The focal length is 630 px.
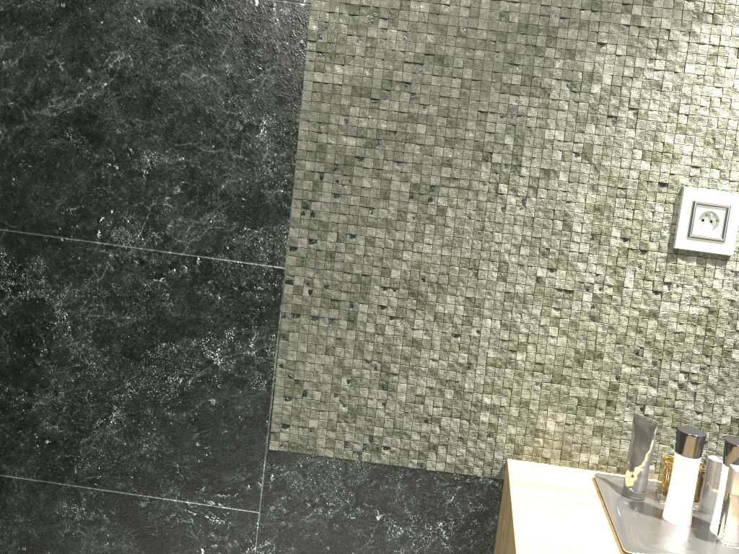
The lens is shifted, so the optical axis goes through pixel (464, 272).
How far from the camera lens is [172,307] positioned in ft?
4.48

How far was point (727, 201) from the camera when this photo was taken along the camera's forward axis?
129cm

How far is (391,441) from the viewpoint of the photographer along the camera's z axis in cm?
138

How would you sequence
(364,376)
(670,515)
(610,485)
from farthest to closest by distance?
1. (364,376)
2. (610,485)
3. (670,515)

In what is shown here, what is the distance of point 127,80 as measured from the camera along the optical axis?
1.33 m

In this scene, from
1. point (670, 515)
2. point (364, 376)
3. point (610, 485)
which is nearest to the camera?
point (670, 515)

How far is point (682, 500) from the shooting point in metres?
1.14

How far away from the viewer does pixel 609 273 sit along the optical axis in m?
1.33

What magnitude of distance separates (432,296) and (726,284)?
62cm

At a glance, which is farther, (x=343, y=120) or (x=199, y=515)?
(x=199, y=515)

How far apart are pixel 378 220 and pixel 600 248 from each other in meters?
0.47

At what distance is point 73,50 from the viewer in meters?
1.32

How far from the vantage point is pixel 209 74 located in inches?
52.0

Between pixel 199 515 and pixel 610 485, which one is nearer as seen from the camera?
pixel 610 485

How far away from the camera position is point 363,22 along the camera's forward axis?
1.30 metres

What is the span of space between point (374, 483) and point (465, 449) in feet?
0.71

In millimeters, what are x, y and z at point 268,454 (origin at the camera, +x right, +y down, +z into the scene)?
(-432, 400, 1387)

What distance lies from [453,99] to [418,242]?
0.31 m

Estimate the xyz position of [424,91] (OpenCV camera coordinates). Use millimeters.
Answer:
(-81, -375, 1305)

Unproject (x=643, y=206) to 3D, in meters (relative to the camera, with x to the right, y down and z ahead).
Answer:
(0.37, -0.14, 1.31)

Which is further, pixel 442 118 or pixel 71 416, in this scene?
pixel 71 416

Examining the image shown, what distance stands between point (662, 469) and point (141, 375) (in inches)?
768

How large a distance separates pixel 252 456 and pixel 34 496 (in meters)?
0.51
